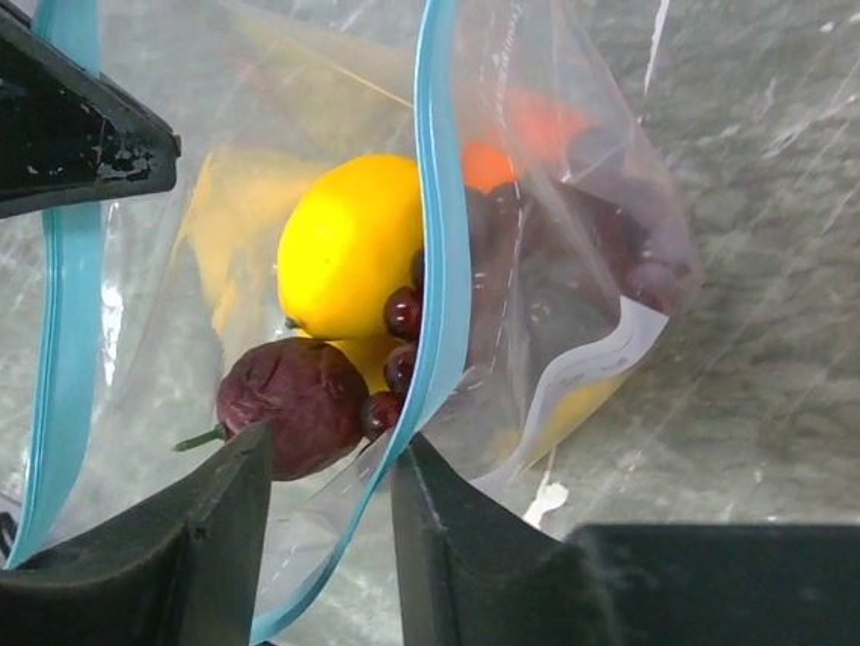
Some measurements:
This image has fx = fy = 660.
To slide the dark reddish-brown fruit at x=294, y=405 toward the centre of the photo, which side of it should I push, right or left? Left
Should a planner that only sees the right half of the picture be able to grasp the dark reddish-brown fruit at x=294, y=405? No
